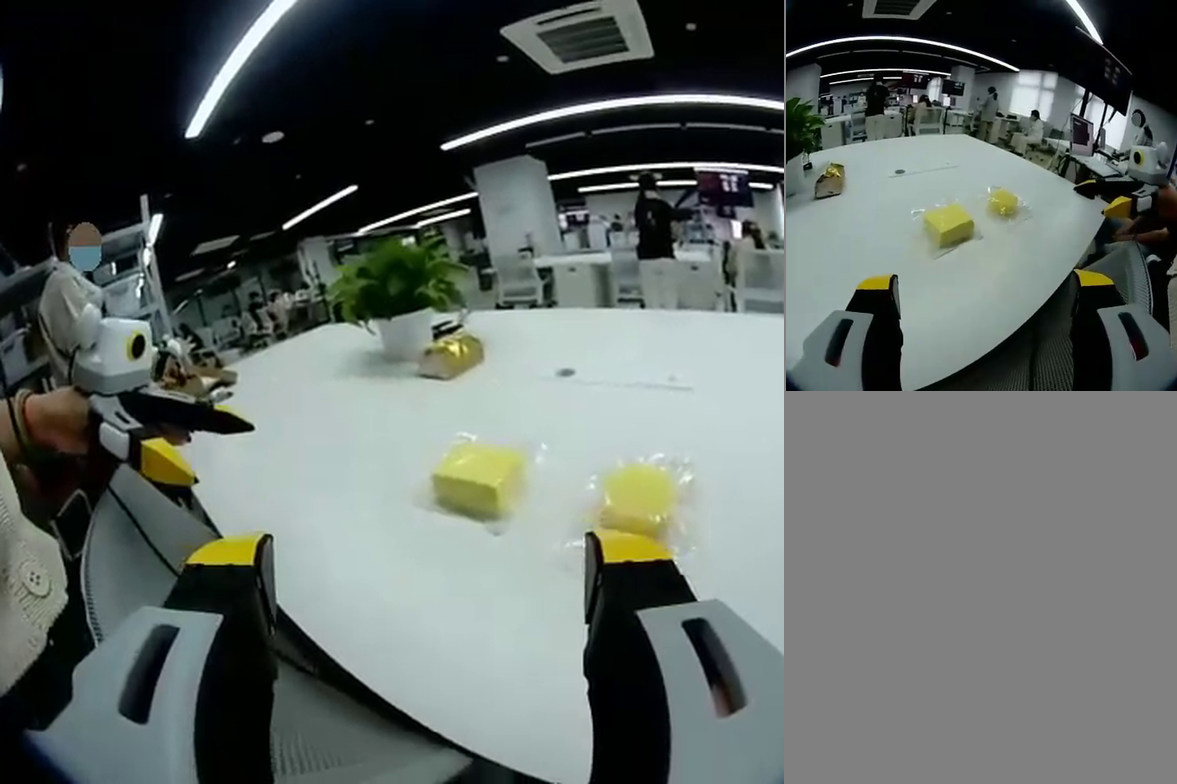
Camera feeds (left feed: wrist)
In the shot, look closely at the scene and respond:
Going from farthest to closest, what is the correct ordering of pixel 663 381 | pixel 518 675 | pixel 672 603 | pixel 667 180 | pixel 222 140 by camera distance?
pixel 667 180, pixel 222 140, pixel 663 381, pixel 518 675, pixel 672 603

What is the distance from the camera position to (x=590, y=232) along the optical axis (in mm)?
4343

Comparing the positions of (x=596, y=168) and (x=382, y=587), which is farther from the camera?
(x=596, y=168)

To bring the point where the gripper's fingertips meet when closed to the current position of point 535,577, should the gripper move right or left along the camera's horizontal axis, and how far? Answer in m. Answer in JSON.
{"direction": "right", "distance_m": 0.095}

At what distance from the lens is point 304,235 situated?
514.6 cm

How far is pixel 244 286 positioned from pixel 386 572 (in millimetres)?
5728

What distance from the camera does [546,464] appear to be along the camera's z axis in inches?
15.26

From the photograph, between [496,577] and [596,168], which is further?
[596,168]

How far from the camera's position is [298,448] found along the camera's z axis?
619 mm

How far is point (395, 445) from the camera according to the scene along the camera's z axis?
0.54m

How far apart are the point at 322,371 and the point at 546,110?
3837 millimetres

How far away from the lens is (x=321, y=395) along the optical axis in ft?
2.85

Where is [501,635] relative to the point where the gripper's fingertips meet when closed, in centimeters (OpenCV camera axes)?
(5.4, 13.6, 8.1)

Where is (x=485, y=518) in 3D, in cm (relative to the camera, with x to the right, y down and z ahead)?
(9.7, 13.5, 33.8)

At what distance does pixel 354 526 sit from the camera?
0.38 meters

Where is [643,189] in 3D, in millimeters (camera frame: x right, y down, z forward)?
(1989, -1655, 1870)

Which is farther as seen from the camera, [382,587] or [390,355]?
[390,355]

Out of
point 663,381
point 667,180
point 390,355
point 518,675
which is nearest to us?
point 518,675

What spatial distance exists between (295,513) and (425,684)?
29.3 centimetres

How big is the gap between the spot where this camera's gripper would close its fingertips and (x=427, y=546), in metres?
0.23

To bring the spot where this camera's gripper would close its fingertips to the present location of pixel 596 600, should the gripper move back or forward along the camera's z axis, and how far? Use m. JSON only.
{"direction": "back", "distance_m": 0.058}

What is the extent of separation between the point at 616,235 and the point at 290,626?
19.119ft

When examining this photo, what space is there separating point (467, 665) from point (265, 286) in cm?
580.9

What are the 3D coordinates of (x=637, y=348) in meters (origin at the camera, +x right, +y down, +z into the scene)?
(0.539, -0.096, 0.618)

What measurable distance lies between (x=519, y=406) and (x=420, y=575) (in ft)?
1.15

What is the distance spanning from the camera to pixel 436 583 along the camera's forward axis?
27.7 centimetres

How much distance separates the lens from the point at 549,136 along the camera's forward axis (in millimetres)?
3691
